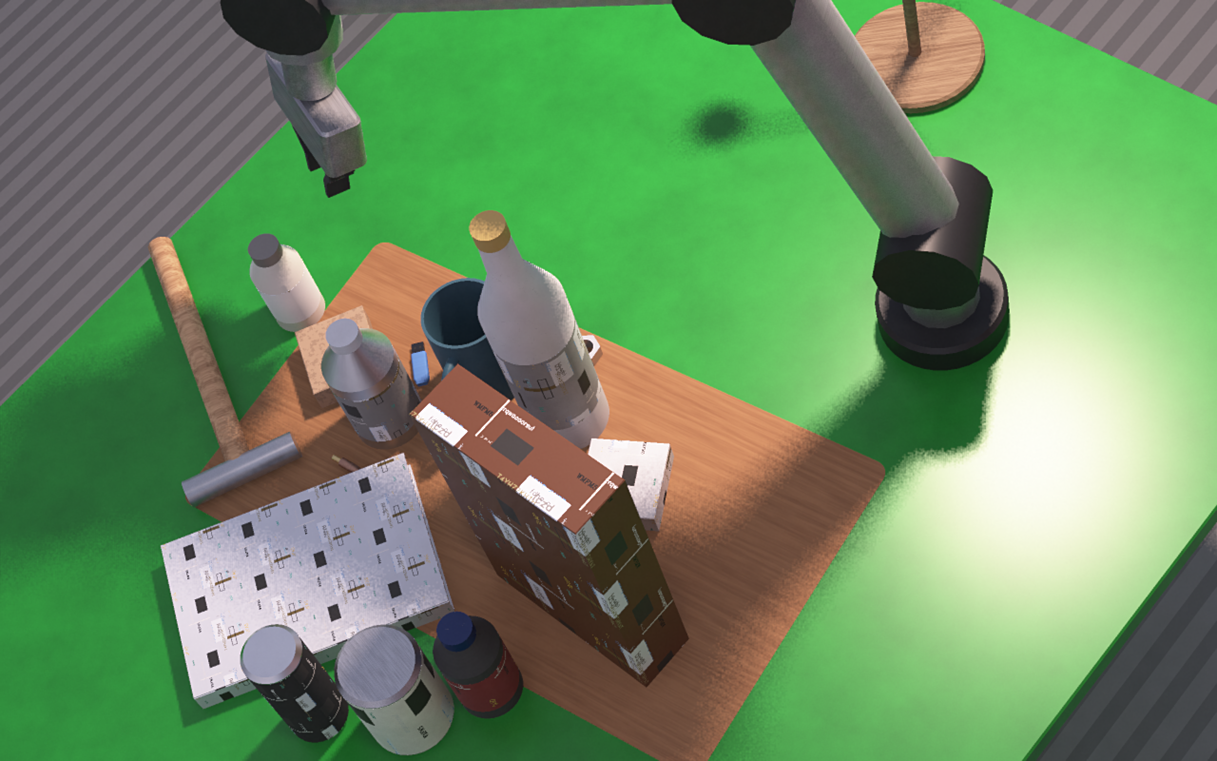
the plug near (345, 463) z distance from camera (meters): 1.9
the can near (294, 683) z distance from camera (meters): 1.7
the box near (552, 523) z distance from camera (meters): 1.6
